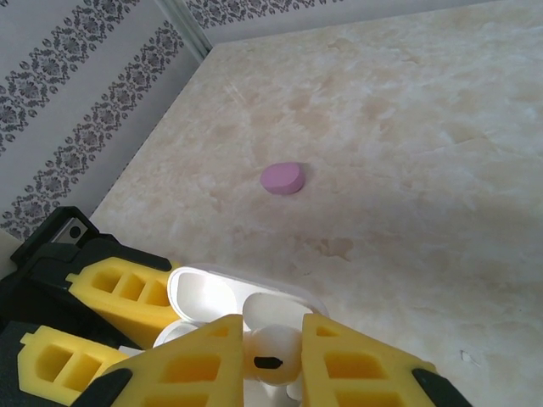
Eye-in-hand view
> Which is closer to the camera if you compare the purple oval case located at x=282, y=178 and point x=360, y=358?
Point x=360, y=358
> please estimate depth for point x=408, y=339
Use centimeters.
About 30.2 centimeters
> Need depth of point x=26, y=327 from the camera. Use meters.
About 0.119 meters
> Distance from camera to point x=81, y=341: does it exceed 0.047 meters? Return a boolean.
True
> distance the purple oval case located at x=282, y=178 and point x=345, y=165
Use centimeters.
About 8.4 centimeters
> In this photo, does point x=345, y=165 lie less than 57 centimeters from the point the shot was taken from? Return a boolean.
True
